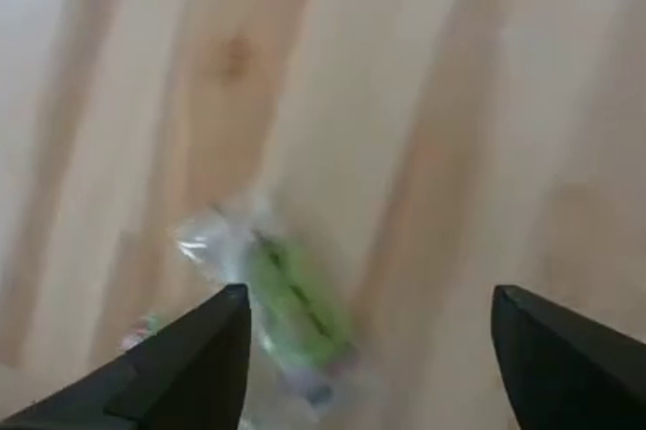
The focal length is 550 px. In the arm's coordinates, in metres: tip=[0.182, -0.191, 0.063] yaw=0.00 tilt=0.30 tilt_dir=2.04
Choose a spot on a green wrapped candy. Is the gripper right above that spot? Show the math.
Green wrapped candy: at (284, 301)
Spot straight below the gripper: (386, 250)
Offset right in the picture ≈ -0.036 m
Offset up in the picture ≈ -0.019 m
Picture right, in the arm's axes = (cos(yaw), sin(yaw)) = (cos(0.00), sin(0.00)) = (1.000, 0.000)
Picture up, in the arm's axes = (-sin(yaw), cos(yaw)) = (0.000, 1.000)
Move = offset right × picture right + offset up × picture up = -0.036 × (1.000, 0.000) + (-0.019) × (0.000, 1.000) = (-0.036, -0.019) m
Target = tip + move = (0.182, -0.191) + (-0.036, -0.019) = (0.146, -0.210) m
Length of the move = √((-0.036)² + (-0.019)²) = 0.041 m
Lined up (within 0.02 m)? 0.041 ≥ 0.02, so no
